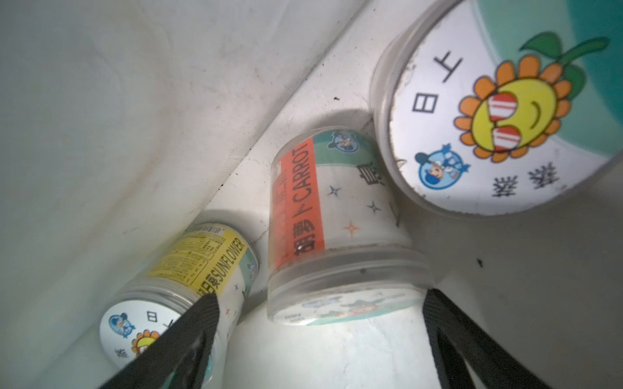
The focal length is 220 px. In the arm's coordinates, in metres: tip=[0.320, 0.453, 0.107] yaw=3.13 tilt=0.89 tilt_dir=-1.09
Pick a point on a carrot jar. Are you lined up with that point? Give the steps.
Carrot jar: at (337, 216)
Spot straight below the gripper: (322, 313)
Offset right in the picture ≈ 0.012 m
Offset up in the picture ≈ 0.037 m
Picture right, in the arm's axes = (cos(yaw), sin(yaw)) = (cos(3.13), sin(3.13)) = (-1.000, 0.012)
Picture up, in the arm's axes = (-sin(yaw), cos(yaw)) = (-0.012, -1.000)
Move = offset right × picture right + offset up × picture up = 0.012 × (-1.000, 0.012) + 0.037 × (-0.012, -1.000) = (-0.012, -0.037) m
New position = tip + move = (0.320, 0.453) + (-0.012, -0.037) = (0.308, 0.416) m
Distance to move = √((-0.012)² + (-0.037)²) = 0.039 m
Lined up (within 0.02 m)? 0.039 ≥ 0.02, so no
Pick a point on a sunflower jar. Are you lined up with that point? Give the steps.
Sunflower jar: at (202, 265)
Spot straight below the gripper: (322, 313)
Offset right in the picture ≈ -0.100 m
Offset up in the picture ≈ 0.015 m
Picture right, in the arm's axes = (cos(yaw), sin(yaw)) = (cos(3.13), sin(3.13)) = (-1.000, 0.012)
Picture up, in the arm's axes = (-sin(yaw), cos(yaw)) = (-0.012, -1.000)
Move = offset right × picture right + offset up × picture up = -0.100 × (-1.000, 0.012) + 0.015 × (-0.012, -1.000) = (0.100, -0.016) m
New position = tip + move = (0.320, 0.453) + (0.100, -0.016) = (0.420, 0.437) m
Distance to move = √(0.100² + (-0.016)²) = 0.101 m
Lined up (within 0.02 m)? 0.101 ≥ 0.02, so no
